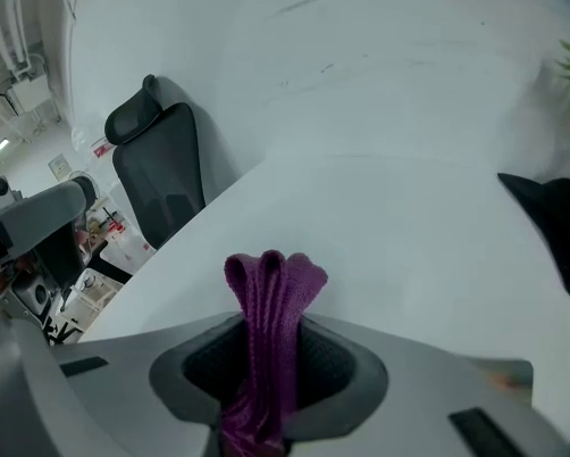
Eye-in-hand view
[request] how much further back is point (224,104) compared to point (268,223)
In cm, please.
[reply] Depth difference is 14.1 cm.
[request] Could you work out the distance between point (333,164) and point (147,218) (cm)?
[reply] 79.1 cm
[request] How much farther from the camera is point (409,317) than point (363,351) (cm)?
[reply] About 5.0 cm.
